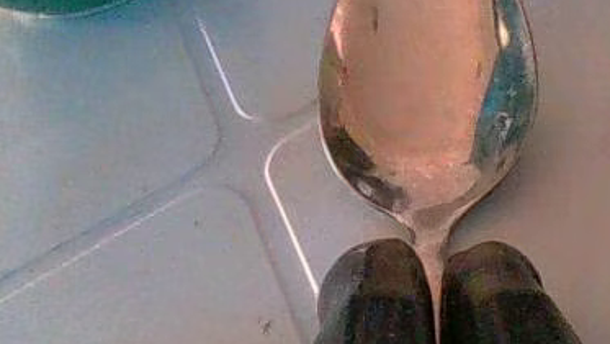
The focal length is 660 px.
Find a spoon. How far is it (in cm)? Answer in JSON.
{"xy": [426, 66], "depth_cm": 12.0}
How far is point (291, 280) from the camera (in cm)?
11.2
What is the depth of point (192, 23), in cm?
15.8
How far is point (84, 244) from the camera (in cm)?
12.5
